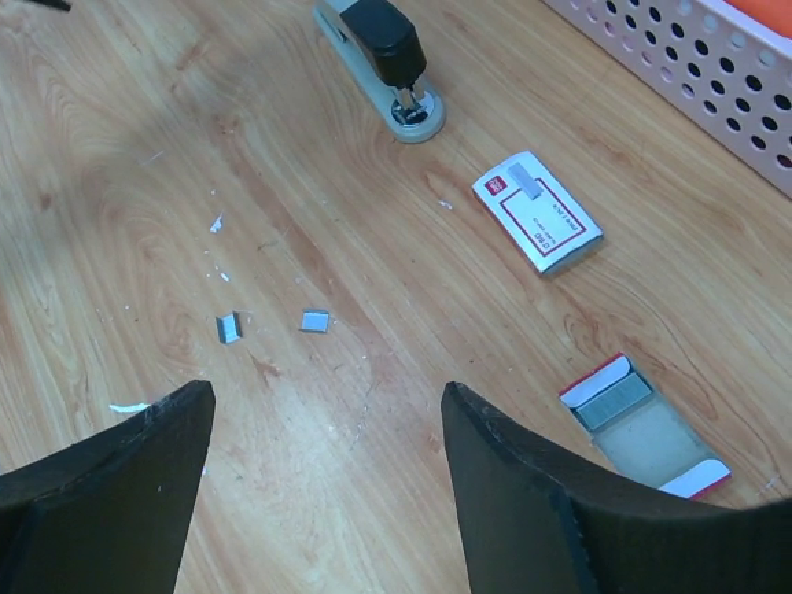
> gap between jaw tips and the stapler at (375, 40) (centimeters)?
23.1 cm.
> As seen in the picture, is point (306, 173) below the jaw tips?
No.
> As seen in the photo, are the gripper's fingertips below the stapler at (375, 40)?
Yes.
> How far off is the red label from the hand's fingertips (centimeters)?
20.7 cm.
